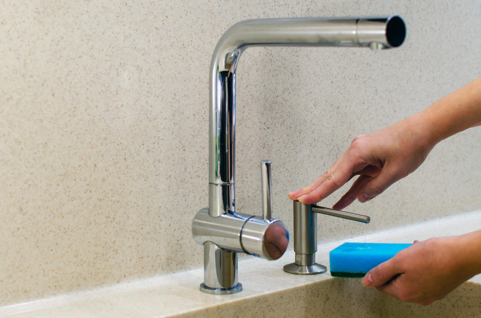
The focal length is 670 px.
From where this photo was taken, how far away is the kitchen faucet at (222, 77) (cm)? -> Approx. 69.1 centimeters.
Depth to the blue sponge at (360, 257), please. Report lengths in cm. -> Approx. 73.0 centimeters.
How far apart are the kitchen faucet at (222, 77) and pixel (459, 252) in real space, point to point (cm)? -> Approx. 29.3 centimeters.
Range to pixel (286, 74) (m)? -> Approx. 0.840 meters.
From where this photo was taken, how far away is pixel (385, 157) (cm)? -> Approx. 76.2 centimeters.
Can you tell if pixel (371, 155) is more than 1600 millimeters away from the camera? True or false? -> False.
